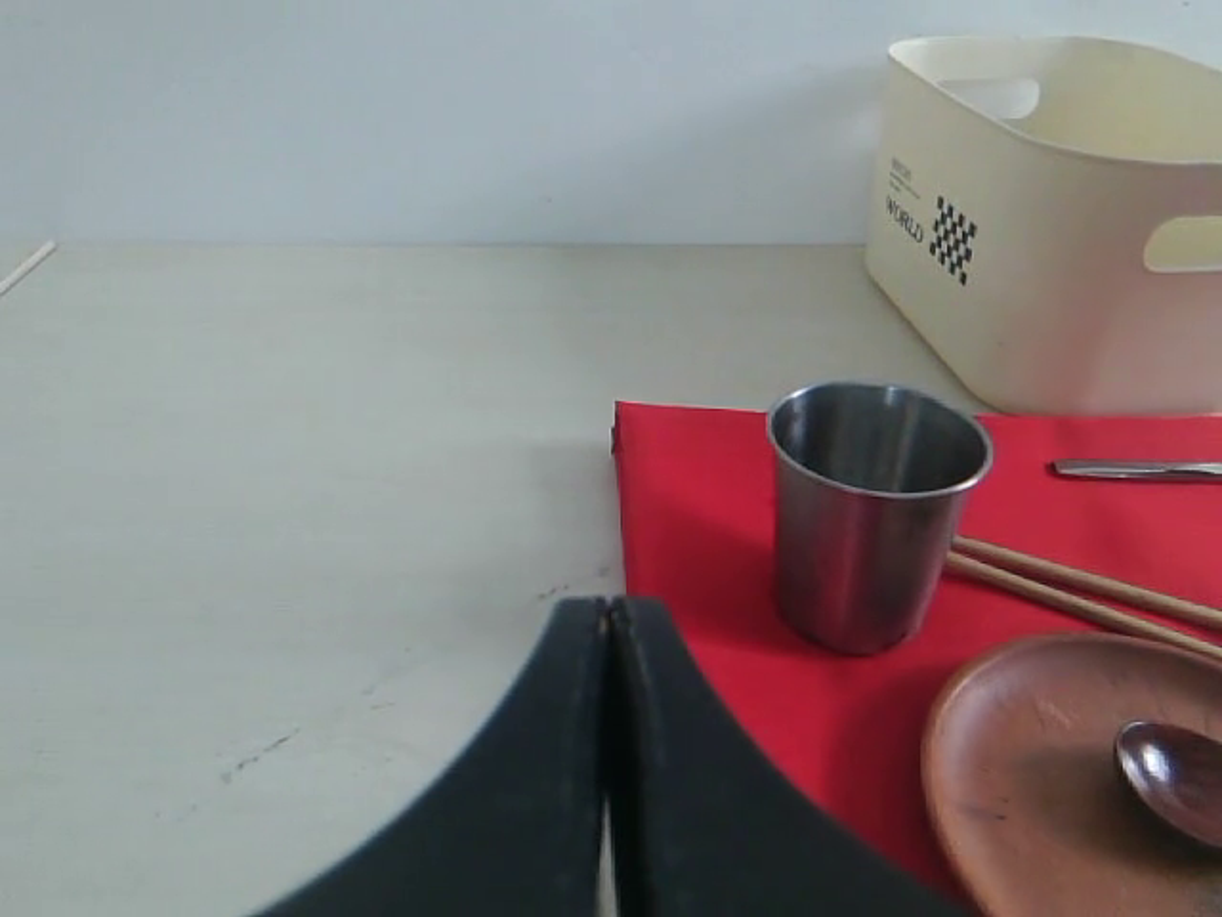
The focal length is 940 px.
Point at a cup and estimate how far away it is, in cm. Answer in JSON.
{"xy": [881, 463], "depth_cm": 35.7}
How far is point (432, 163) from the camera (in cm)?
63.1
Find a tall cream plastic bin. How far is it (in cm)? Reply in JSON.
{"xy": [1045, 237], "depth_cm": 43.2}
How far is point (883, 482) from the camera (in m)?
0.36
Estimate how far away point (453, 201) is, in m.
0.65
